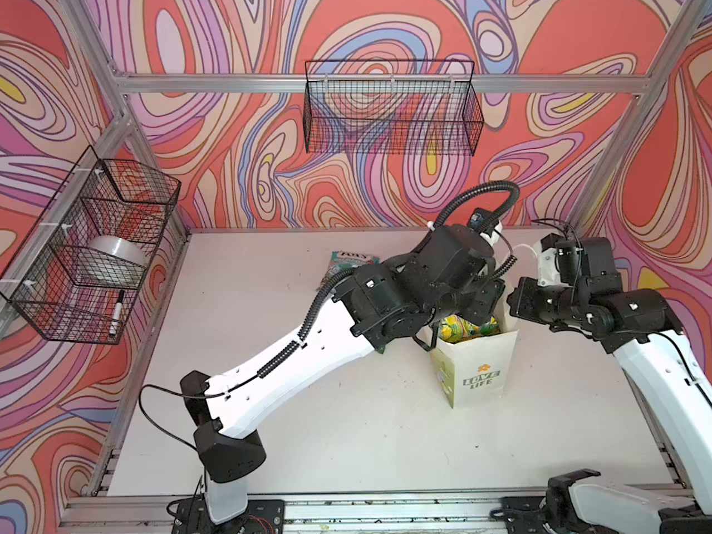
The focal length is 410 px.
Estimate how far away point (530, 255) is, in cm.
69.6
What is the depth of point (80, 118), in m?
0.83
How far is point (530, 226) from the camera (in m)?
1.30
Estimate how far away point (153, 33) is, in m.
0.85
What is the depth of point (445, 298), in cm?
48.6
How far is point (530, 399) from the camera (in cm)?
91.1
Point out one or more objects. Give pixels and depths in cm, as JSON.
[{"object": "silver tape roll", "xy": [119, 249], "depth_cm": 74.8}]
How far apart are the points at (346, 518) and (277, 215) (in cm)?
81.5
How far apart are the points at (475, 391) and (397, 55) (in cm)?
74.4
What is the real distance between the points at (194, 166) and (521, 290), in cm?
89.7
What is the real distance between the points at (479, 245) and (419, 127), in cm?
69.0
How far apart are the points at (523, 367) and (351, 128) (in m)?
0.72
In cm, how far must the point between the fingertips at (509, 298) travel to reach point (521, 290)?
11.1
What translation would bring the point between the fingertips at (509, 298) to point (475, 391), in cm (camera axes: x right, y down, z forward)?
-4.7, 19.2, 6.2
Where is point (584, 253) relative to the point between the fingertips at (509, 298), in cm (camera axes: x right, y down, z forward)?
2.1, -7.5, -21.3
